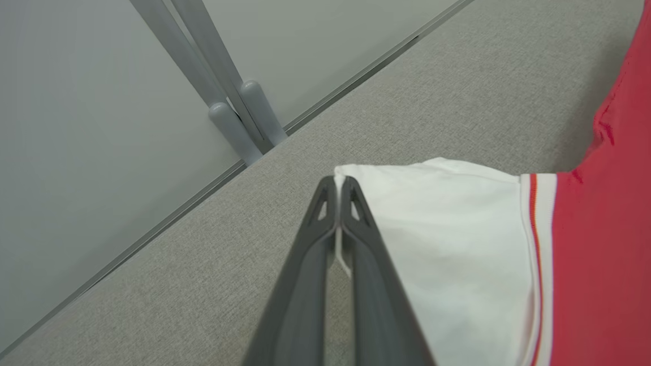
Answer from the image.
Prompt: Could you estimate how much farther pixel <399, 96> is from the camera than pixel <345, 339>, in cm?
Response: From the camera, pixel <399, 96> is more distant than pixel <345, 339> by 10.7 cm.

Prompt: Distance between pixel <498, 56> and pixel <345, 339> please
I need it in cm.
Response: The distance of pixel <498, 56> from pixel <345, 339> is about 30.9 cm.

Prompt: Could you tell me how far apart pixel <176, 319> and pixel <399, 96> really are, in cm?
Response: Pixel <176, 319> and pixel <399, 96> are 27.1 cm apart.

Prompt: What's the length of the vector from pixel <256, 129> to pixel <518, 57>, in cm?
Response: Pixel <518, 57> lies at a distance from pixel <256, 129> of about 44.8 cm.

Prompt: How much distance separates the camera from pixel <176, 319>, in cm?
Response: Pixel <176, 319> appears at a camera distance of 20.0 cm.

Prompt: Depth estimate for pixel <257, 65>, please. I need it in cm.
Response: Pixel <257, 65> has a depth from the camera of 48.3 cm.

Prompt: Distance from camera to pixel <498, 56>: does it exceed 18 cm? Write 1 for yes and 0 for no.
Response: 1

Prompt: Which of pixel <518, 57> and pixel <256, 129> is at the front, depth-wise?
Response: Comparing pixel <518, 57> with pixel <256, 129>, the nearer to the camera is pixel <518, 57>.

